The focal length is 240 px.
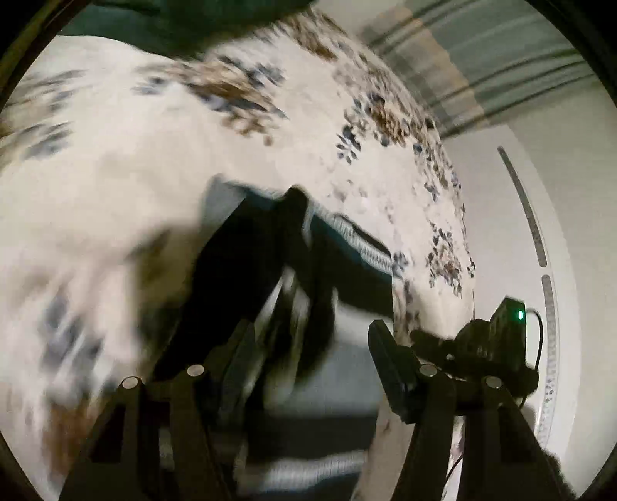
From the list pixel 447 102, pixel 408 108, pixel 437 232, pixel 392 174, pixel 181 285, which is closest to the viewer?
pixel 181 285

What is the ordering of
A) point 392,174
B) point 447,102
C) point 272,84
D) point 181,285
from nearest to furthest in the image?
point 181,285
point 272,84
point 392,174
point 447,102

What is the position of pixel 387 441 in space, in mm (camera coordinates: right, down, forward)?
(121, 280, 274)

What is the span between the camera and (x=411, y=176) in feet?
1.59

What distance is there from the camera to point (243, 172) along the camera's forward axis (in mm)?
233

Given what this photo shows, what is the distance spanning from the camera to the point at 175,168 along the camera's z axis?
185 mm

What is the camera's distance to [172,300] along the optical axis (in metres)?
0.17

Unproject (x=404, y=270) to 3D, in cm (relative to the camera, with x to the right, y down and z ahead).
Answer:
(16.1, 1.4, 37.9)

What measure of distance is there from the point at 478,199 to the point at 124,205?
1.15 m

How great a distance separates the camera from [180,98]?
192 mm

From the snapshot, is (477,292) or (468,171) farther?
(468,171)

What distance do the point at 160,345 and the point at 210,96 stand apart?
0.906 feet

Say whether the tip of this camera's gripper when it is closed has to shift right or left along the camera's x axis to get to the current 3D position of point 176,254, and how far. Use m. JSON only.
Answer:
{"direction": "left", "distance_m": 0.111}

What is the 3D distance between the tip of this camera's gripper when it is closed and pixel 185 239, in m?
0.13

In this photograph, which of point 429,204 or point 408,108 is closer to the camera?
point 429,204

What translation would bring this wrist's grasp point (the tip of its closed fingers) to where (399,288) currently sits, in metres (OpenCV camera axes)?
(0.144, 0.007, 0.226)

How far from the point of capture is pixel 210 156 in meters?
0.21

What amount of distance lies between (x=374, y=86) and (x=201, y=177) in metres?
0.58

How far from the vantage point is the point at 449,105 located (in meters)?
0.90

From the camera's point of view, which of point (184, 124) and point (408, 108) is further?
point (408, 108)

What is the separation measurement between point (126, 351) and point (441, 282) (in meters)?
0.55

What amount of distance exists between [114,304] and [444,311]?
557 millimetres

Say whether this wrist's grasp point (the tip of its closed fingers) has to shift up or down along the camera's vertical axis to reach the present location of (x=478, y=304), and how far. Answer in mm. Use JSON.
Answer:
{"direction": "down", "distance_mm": 122}

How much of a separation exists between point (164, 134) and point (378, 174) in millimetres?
350

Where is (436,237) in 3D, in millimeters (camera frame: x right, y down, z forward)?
(297, -57, 494)

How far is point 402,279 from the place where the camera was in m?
0.37

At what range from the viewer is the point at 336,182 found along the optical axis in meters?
0.33
